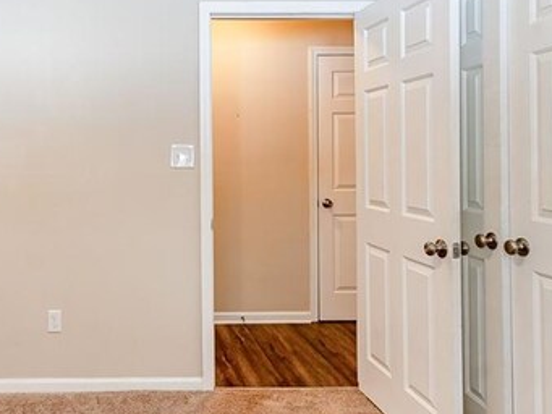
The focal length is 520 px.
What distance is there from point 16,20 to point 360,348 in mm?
2545

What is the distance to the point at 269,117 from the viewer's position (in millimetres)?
4122

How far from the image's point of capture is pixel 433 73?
218 cm

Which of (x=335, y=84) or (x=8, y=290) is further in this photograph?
(x=335, y=84)

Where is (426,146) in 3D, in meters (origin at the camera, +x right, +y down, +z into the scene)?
(0.60, -0.26, 2.26)

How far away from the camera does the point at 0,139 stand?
8.43 feet

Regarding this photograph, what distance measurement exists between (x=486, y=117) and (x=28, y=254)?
7.46 ft

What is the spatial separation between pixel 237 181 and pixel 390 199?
1.77 metres

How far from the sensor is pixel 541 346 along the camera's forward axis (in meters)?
2.05

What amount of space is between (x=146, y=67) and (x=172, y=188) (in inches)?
26.6

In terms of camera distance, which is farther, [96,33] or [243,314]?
[243,314]

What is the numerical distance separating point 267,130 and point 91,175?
176cm

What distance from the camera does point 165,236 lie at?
280 cm

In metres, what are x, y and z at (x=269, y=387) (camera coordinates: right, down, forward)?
(-0.05, 0.98, 2.98)

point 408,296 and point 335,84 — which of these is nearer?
point 408,296

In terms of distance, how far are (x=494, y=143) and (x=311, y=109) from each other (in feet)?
7.01

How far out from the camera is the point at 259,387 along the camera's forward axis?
117 inches

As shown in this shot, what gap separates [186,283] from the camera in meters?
2.84

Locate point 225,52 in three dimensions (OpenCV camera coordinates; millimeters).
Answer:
(-394, -1204, 3971)

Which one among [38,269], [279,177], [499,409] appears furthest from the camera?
[279,177]

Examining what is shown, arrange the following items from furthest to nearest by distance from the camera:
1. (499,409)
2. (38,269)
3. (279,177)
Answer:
(279,177) > (38,269) > (499,409)

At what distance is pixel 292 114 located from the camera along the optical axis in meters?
4.16

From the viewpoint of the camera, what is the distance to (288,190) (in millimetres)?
4198
